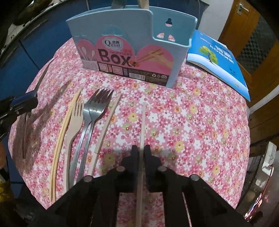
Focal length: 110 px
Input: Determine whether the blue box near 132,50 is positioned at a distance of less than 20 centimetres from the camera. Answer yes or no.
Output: Yes
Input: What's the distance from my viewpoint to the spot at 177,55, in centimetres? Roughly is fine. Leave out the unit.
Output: 11
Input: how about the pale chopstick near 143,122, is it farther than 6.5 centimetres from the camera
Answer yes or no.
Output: Yes
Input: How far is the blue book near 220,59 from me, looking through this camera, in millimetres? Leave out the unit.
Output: 191
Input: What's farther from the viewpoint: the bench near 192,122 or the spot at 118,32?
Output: bench near 192,122
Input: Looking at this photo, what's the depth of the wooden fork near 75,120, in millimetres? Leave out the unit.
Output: 136
